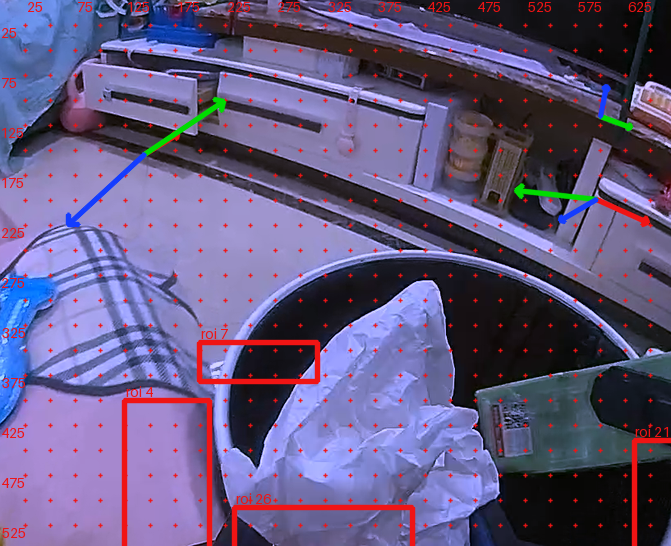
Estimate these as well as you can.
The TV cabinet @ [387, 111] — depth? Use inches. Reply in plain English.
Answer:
Looks like 44.6in.
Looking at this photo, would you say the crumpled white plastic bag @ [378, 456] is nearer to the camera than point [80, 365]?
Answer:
Yes.
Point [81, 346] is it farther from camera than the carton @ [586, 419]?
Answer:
Yes.
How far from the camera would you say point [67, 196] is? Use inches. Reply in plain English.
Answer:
The depth is 50.9in.
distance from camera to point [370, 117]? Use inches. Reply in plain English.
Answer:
It's about 45.5in away.
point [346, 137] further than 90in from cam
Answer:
No.
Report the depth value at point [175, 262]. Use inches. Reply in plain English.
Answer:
43.0in or so.
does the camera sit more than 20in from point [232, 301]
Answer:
Yes.
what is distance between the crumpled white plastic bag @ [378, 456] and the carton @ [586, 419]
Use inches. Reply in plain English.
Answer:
Looks like 3.5in.
